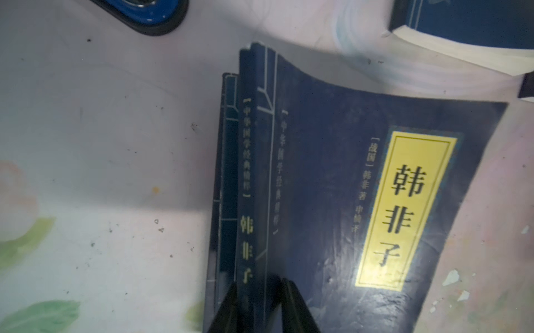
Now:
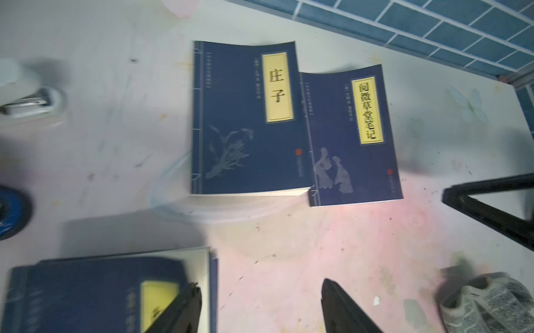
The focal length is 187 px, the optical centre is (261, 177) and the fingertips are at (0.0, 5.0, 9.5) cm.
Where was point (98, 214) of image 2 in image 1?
[269, 28]
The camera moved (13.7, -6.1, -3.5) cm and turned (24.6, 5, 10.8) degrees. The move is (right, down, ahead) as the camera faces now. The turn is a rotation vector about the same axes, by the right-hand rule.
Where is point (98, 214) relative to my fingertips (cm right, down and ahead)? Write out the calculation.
Match in image 1: (269, 28)
Lens distortion: small
Corrected for the turn = (269, 28) rotated by (-24.6, -5, -10.8) degrees = (237, 132)
Parallax in x = 237 - 98 = 139 px
Pixels from centre = 237 - 261 = -24 px
Depth = (focal length · move right - pixels from centre · move ahead) / parallax = (187 · 13.7 - (-24) · (-3.5)) / 139 = (2561.9 - 84) / 139 = 2477.9 / 139 = 17.8 cm
Right of the camera ≈ -15.5 cm
Down from the camera ≈ 3.2 cm
Offset = (right, down, depth) - fingertips = (-15.5, 3.2, 17.8) - (0.0, 5.0, 9.5) = (-15.5, -1.8, 8.3) cm
Between the fingers? no
